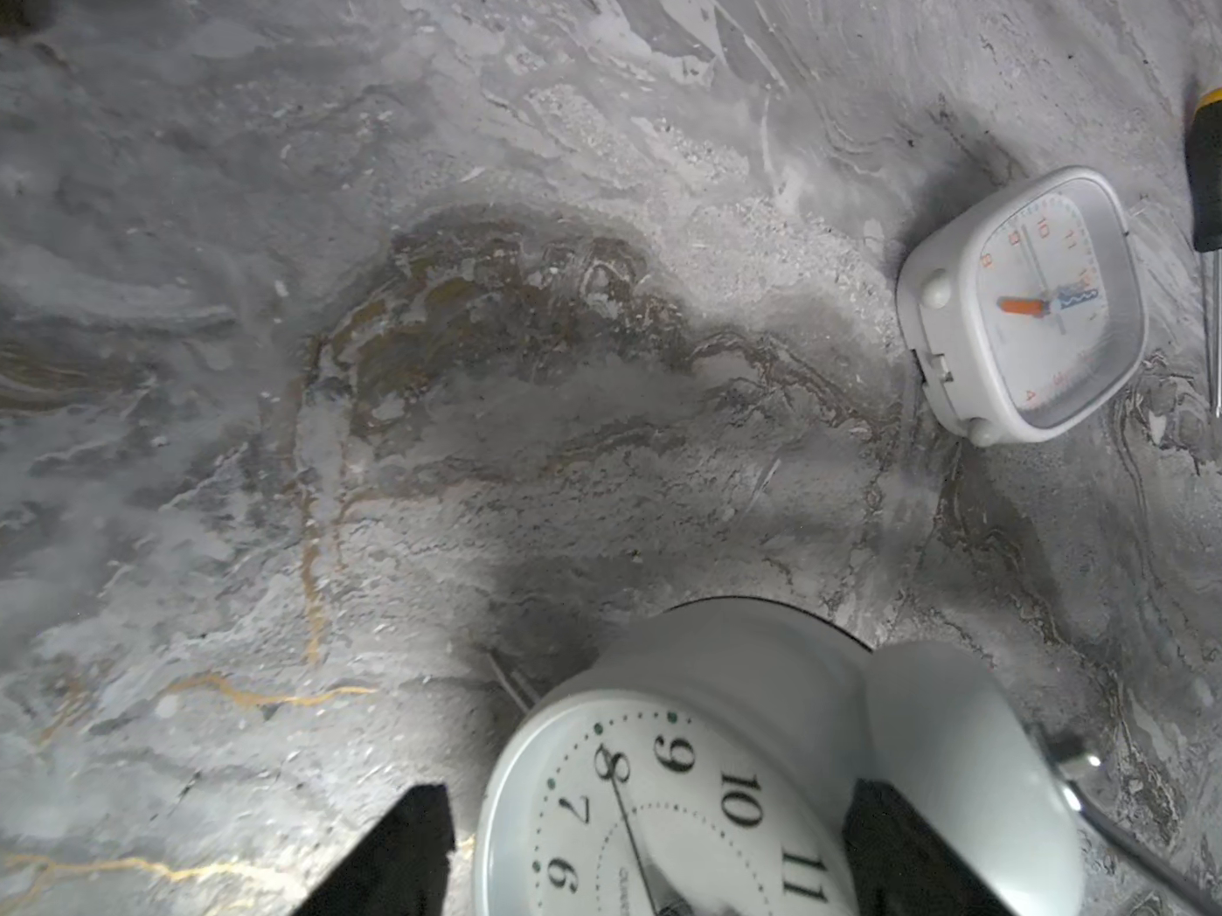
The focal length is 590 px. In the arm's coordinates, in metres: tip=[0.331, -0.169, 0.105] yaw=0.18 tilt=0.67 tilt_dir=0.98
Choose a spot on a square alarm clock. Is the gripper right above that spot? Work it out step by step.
Square alarm clock: pixel (1033, 303)
Spot straight below the gripper: (604, 772)
Offset right in the picture ≈ 0.207 m
Offset up in the picture ≈ 0.121 m
Picture right, in the arm's axes = (cos(yaw), sin(yaw)) = (cos(0.18), sin(0.18)) = (0.984, 0.179)
Picture up, in the arm's axes = (-sin(yaw), cos(yaw)) = (-0.179, 0.984)
Move = offset right * picture right + offset up * picture up = 0.207 * (0.984, 0.179) + 0.121 * (-0.179, 0.984) = (0.182, 0.156) m
Goal = tip + move = (0.331, -0.169) + (0.182, 0.156) = (0.513, -0.013) m
Distance to move = sqrt(0.182^2 + 0.156^2) = 0.240 m
Lined up (within 0.02 m)? 0.240 >= 0.02, so no
